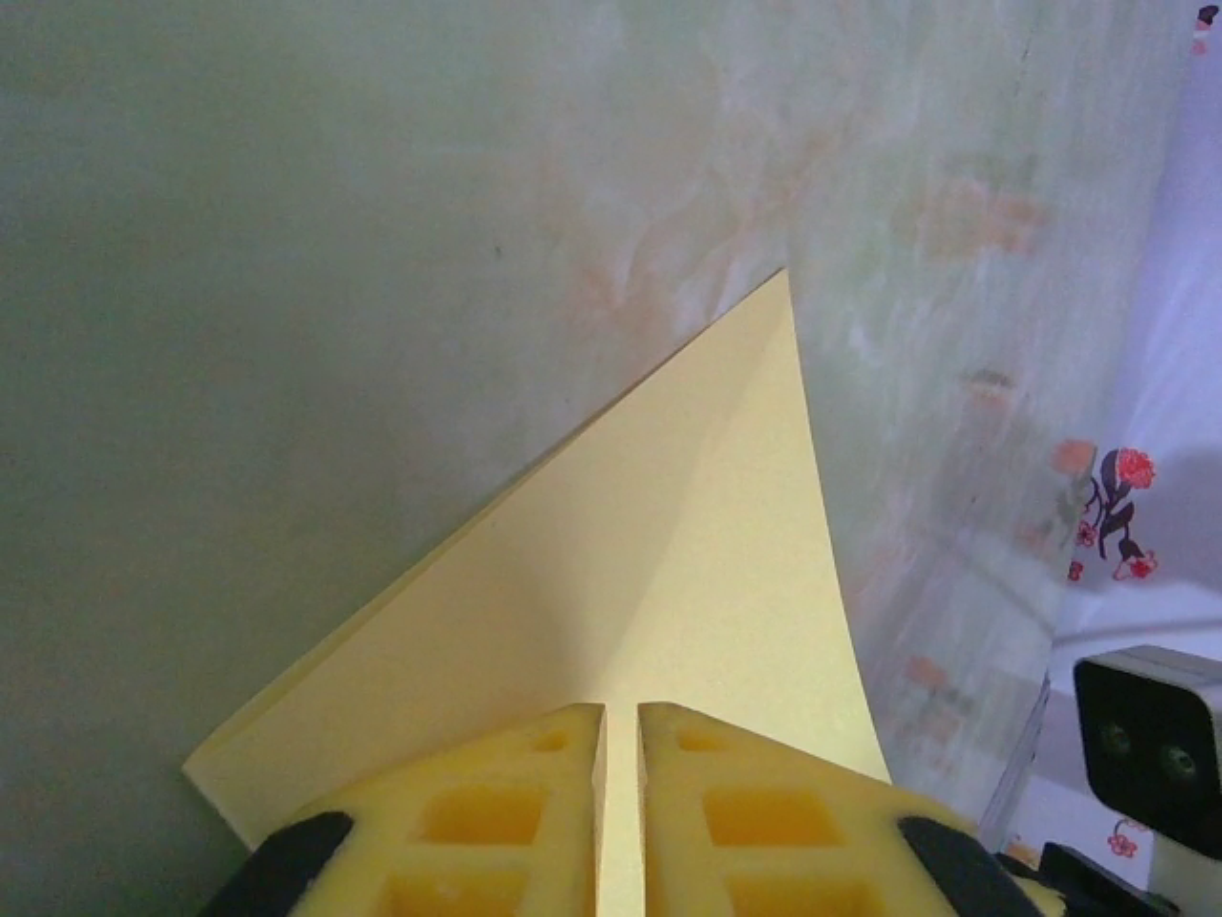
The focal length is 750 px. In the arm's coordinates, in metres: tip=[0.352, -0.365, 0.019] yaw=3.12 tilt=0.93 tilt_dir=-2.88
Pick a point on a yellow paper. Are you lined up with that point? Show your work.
Yellow paper: at (655, 564)
Going straight down, the gripper lands at: (589, 678)
Offset right in the picture ~ 0.014 m
Offset up in the picture ~ 0.011 m
Picture right, in the arm's axes = (cos(yaw), sin(yaw)) = (cos(3.12), sin(3.12)) = (-1.000, 0.022)
Picture up, in the arm's axes = (-sin(yaw), cos(yaw)) = (-0.022, -1.000)
Move = offset right * picture right + offset up * picture up = 0.014 * (-1.000, 0.022) + 0.011 * (-0.022, -1.000) = (-0.014, -0.011) m
Target = tip + move = (0.352, -0.365) + (-0.014, -0.011) = (0.338, -0.376) m
Distance to move = sqrt((-0.014)**2 + (-0.011)**2) = 0.018 m
Lined up (within 0.02 m)? 0.018 < 0.02, so yes
